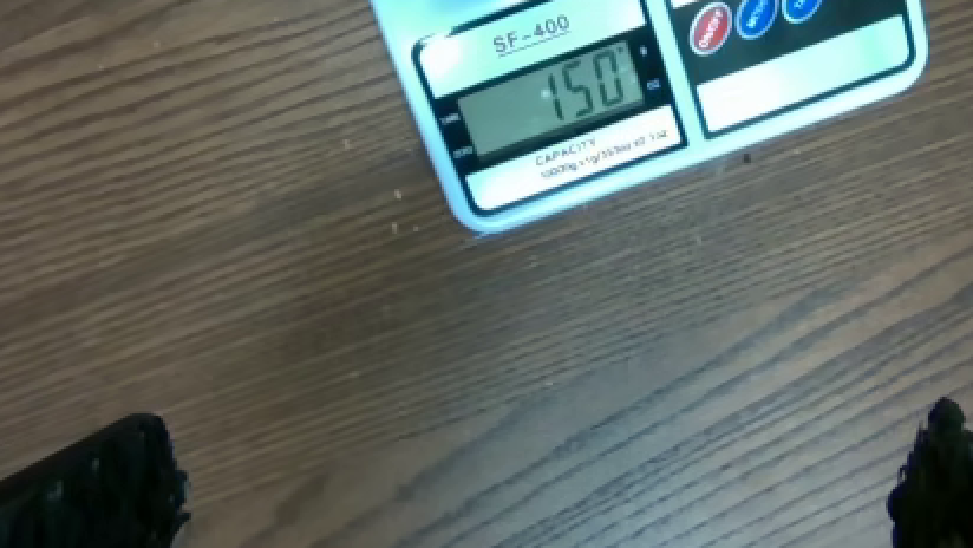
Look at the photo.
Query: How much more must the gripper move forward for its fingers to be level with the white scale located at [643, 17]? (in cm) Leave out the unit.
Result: 15.1
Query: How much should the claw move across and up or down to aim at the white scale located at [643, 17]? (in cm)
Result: 2.6 right, 1.9 up
